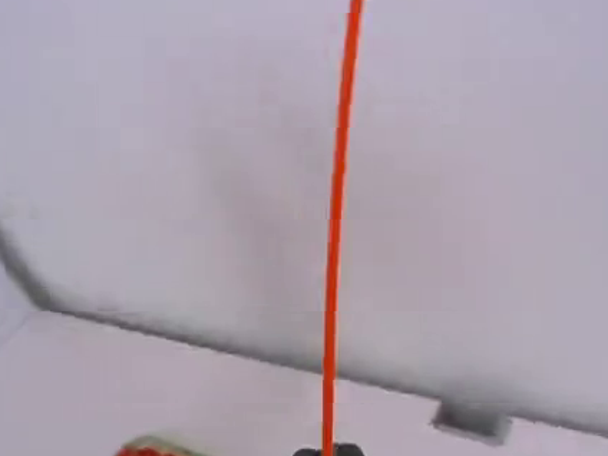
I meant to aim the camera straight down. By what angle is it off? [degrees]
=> 62
